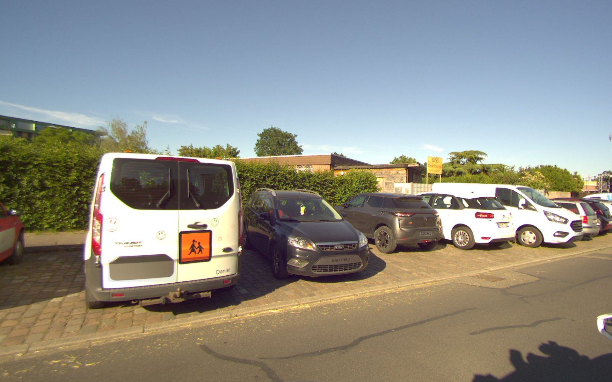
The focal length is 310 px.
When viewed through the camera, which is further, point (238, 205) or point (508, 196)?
point (508, 196)

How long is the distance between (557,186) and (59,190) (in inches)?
1423

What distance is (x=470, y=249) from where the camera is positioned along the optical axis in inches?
351

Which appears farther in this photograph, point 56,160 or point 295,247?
point 56,160

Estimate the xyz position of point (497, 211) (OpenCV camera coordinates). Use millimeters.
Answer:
(5447, 491, 9028)

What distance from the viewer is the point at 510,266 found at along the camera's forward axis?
7439 mm

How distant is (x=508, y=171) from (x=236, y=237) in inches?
1214

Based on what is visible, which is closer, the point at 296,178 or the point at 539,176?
the point at 296,178

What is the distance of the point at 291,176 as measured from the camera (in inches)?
502

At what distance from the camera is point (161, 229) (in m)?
3.67

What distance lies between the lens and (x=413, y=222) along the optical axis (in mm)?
8026

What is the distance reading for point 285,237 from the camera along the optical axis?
5384 millimetres

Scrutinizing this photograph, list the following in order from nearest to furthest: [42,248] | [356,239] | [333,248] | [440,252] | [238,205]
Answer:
[238,205] → [333,248] → [356,239] → [42,248] → [440,252]

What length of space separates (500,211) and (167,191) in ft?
29.4

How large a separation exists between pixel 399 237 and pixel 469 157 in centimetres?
2931

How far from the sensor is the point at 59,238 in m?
8.25

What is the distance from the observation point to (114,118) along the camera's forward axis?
56.2m

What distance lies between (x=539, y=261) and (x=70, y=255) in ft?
37.0

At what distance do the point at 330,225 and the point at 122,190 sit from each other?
3.55 m

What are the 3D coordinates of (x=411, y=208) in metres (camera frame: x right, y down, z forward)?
(2.67, 0.39, 8.10)

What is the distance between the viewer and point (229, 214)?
417 centimetres

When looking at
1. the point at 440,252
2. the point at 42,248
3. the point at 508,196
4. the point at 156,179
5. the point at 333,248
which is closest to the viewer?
the point at 156,179

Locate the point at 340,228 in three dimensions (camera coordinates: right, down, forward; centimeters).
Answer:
(62, 63, 595)
